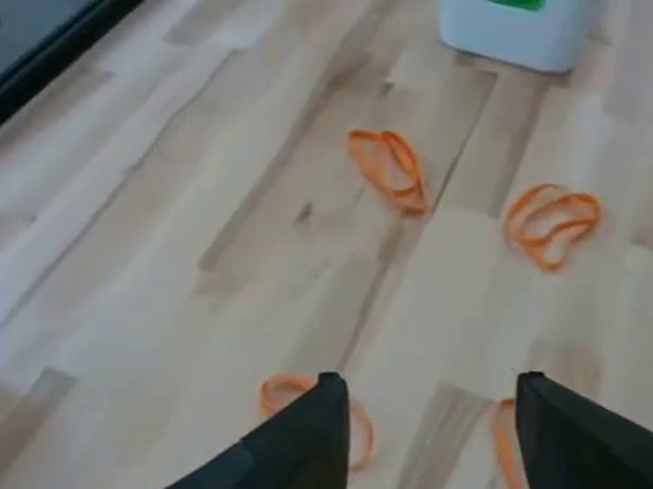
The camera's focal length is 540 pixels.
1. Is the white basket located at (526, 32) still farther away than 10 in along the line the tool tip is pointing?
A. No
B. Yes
B
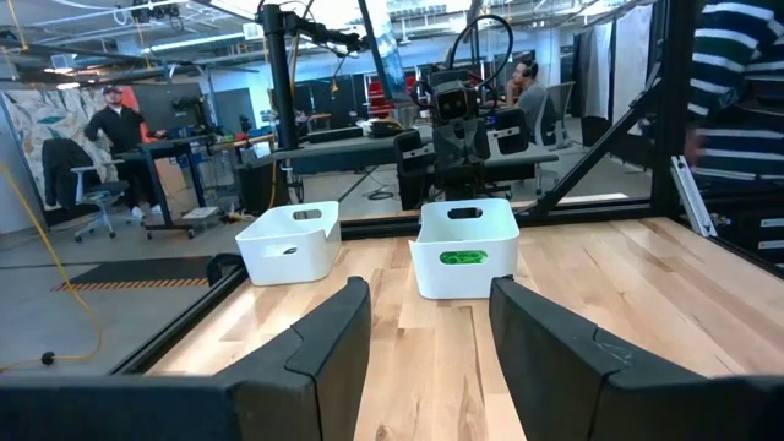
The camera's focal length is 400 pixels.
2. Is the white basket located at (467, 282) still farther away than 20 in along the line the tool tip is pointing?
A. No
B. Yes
A
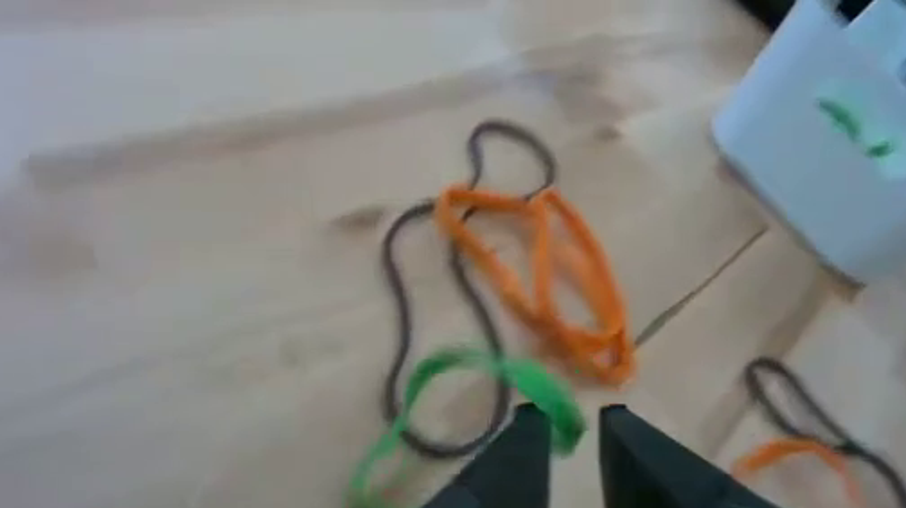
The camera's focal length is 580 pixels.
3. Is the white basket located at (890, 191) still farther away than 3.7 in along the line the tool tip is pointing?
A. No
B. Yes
B
